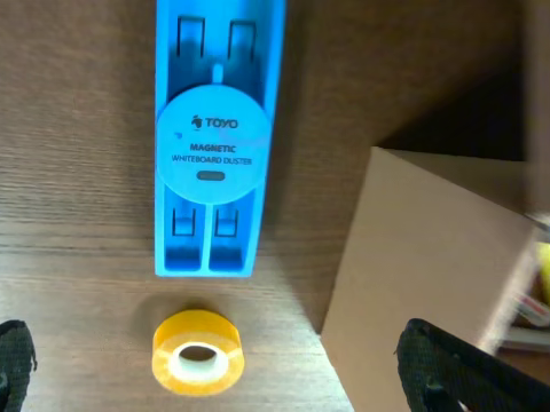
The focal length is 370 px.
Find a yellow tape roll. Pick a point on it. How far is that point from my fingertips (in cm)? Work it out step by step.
Where the fingertips would meet: pixel (216, 338), depth: about 9.5 cm
Yellow tape roll: pixel (194, 331), depth: about 21.8 cm
Forward = object depth - fingertip depth = 21.8 - 9.5 = 12.3 cm
Right of the fingertips: about -1.5 cm
Down from the fingertips: about 3.9 cm
Distance = sqrt(forward^2 + right^2 + down^2) = sqrt(12.3^2 + (-1.5)^2 + 3.9^2) = 13.0 cm
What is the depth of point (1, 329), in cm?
8.6
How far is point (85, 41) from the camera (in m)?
0.17
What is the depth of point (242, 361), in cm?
23.2
